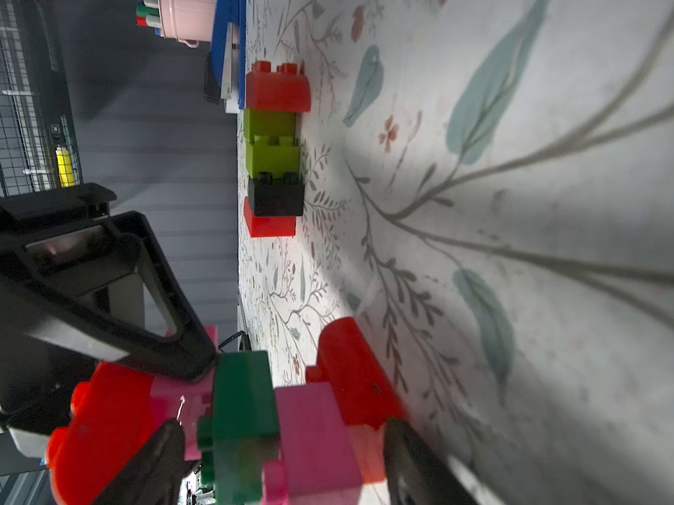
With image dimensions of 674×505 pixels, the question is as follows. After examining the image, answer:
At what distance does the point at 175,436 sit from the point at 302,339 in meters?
0.131

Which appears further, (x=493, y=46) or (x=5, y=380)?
(x=5, y=380)

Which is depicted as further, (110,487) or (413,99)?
(413,99)

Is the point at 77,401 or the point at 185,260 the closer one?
the point at 77,401

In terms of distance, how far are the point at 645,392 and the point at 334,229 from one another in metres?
0.113

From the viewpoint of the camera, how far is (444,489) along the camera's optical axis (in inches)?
2.75

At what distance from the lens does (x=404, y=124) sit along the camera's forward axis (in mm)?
97

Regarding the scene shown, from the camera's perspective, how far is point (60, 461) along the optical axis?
0.073 m

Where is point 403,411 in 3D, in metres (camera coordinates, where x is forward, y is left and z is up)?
(0.103, -0.019, -0.046)

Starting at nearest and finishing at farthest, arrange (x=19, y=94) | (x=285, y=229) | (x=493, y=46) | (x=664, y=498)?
(x=664, y=498) < (x=493, y=46) < (x=285, y=229) < (x=19, y=94)

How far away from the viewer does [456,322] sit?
0.268 feet

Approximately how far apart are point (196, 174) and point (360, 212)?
609 millimetres

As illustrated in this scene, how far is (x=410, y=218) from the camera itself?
0.097 metres

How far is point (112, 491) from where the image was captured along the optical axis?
0.060 m

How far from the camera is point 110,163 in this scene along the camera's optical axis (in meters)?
0.581

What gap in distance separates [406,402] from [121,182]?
702 millimetres

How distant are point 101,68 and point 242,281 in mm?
445

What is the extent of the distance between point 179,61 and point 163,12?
0.521ft

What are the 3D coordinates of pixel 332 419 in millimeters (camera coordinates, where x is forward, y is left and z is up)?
(96, 2, -46)

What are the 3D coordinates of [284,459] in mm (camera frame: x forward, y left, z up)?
(84, 14, -52)

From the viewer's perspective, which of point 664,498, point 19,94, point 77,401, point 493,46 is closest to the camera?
point 664,498

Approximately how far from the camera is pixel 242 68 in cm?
41.5

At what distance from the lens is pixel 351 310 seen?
5.38 inches
